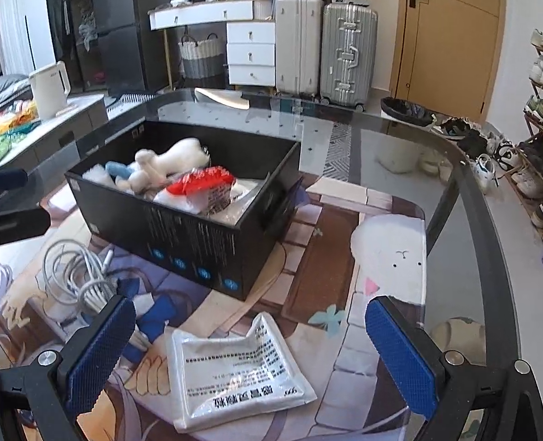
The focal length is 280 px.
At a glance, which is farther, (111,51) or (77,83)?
(77,83)

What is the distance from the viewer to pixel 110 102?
1.986 metres

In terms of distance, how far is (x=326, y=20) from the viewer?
4.581 ft

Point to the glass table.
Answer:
[462, 188]

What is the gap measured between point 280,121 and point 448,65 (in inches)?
84.41

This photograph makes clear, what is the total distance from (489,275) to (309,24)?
1763 mm

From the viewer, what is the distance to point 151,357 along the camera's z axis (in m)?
0.160

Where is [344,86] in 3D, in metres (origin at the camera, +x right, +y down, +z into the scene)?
(0.483, -0.866, 1.637)

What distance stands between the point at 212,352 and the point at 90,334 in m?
0.095

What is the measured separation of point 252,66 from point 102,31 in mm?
1416

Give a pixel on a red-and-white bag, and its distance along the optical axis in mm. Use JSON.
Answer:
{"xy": [201, 188], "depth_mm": 173}

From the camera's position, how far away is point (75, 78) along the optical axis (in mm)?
2139

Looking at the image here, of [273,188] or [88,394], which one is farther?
[273,188]

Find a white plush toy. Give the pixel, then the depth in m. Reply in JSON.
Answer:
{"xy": [169, 163], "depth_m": 0.247}

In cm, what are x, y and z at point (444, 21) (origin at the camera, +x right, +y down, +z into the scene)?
(137.0, -151.4, 144.2)

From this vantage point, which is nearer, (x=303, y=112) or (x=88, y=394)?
(x=88, y=394)

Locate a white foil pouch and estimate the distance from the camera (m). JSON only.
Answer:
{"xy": [233, 375], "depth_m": 0.151}

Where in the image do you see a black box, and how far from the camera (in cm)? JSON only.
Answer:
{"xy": [192, 224], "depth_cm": 16.3}

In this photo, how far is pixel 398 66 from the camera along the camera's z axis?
1.835 meters

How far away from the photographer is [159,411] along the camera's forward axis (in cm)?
13.3

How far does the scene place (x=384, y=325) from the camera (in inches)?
3.71

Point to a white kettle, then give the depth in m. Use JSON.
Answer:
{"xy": [50, 89], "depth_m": 0.779}

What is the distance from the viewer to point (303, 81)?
1.720 metres
